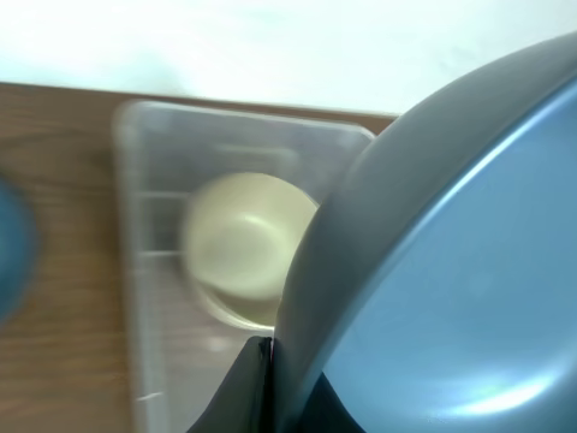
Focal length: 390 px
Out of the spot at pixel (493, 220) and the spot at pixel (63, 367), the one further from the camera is the spot at pixel (63, 367).
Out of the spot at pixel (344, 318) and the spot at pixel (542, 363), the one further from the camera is the spot at pixel (542, 363).
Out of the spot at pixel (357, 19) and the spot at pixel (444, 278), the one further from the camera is the spot at pixel (357, 19).
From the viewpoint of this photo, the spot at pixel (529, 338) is 0.140 m away.
